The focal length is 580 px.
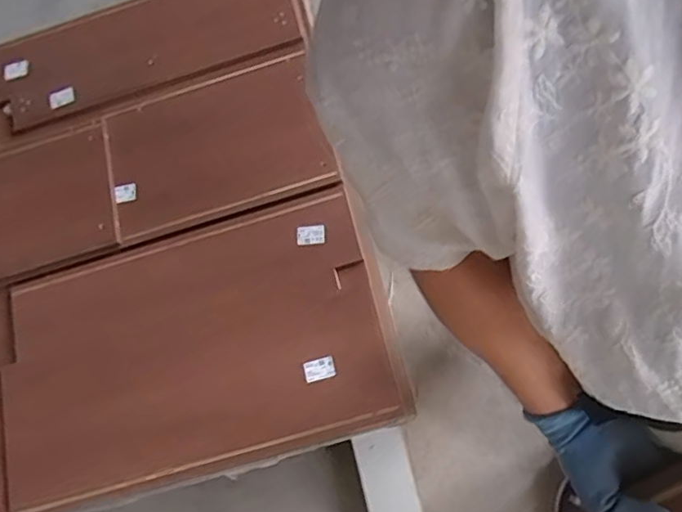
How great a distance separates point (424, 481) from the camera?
1.308 m

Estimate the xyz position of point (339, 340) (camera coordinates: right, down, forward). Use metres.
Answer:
(-0.002, 0.181, 1.230)

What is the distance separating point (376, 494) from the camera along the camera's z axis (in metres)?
1.248

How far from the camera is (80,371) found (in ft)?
4.457

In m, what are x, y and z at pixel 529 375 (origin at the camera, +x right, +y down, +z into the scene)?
(0.149, 0.094, 0.443)

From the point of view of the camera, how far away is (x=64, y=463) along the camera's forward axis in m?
1.287

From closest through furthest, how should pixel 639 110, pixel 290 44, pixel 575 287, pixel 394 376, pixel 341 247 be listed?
pixel 639 110 → pixel 575 287 → pixel 394 376 → pixel 341 247 → pixel 290 44

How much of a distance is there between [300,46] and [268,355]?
2.565 ft

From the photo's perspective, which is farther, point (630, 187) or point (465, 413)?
point (465, 413)

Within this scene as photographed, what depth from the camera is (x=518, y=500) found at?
123.5 cm

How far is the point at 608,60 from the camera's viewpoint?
168mm

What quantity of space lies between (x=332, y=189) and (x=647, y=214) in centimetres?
115.6

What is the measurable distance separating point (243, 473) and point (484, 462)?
55.6 centimetres

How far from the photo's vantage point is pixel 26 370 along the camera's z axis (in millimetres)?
1383

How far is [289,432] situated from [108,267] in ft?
1.884

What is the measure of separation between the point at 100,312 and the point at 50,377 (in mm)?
187

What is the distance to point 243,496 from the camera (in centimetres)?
134.4

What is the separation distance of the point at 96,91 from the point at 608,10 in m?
1.583

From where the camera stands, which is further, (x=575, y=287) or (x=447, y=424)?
(x=447, y=424)

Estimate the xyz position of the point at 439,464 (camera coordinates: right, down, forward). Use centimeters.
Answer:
(22.8, 48.4, 131.5)

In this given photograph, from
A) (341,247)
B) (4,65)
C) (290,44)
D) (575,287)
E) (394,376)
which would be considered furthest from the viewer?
(4,65)

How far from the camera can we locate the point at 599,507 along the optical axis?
436 millimetres

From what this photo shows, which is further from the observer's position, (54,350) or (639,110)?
(54,350)
